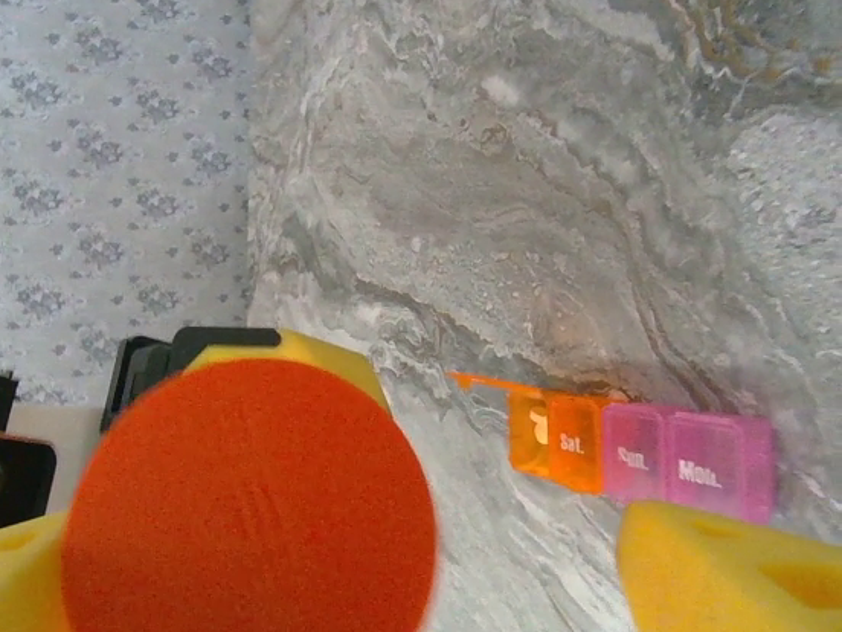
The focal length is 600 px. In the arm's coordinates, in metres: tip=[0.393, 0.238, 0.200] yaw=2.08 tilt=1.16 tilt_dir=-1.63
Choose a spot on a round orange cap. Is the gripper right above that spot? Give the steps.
Round orange cap: at (247, 513)
Going straight down, the gripper lands at: (362, 534)
Offset right in the picture ≈ 0.010 m (as if seen from straight overhead; perspective puts the point's pixel left of the landing spot)
Offset up in the picture ≈ 0.008 m
Picture right, in the arm's axes = (cos(yaw), sin(yaw)) = (cos(2.08), sin(2.08)) = (-0.487, 0.873)
Picture up, in the arm's axes = (-sin(yaw), cos(yaw)) = (-0.873, -0.487)
Move = offset right · picture right + offset up · picture up = 0.010 · (-0.487, 0.873) + 0.008 · (-0.873, -0.487) = (-0.012, 0.005) m
Goal = tip + move = (0.393, 0.238) + (-0.012, 0.005) = (0.381, 0.243) m
Length of the move = √((-0.012)² + 0.005²) = 0.013 m
Lined up (within 0.02 m)? 0.013 < 0.02, so yes
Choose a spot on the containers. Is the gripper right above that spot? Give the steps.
Containers: at (645, 454)
Going straight down, the gripper lands at: (362, 534)
Offset right in the picture ≈ -0.068 m (as if seen from straight overhead; perspective puts the point's pixel right of the landing spot)
Offset up in the picture ≈ -0.011 m (as if seen from straight overhead; perspective puts the point's pixel above the landing spot)
Picture right, in the arm's axes = (cos(yaw), sin(yaw)) = (cos(2.08), sin(2.08)) = (-0.487, 0.873)
Picture up, in the arm's axes = (-sin(yaw), cos(yaw)) = (-0.873, -0.487)
Move = offset right · picture right + offset up · picture up = -0.068 · (-0.487, 0.873) + (-0.011) · (-0.873, -0.487) = (0.043, -0.054) m
Goal = tip + move = (0.393, 0.238) + (0.043, -0.054) = (0.436, 0.184) m
Length of the move = √(0.043² + (-0.054)²) = 0.069 m
Lined up (within 0.02 m)? 0.069 ≥ 0.02, so no
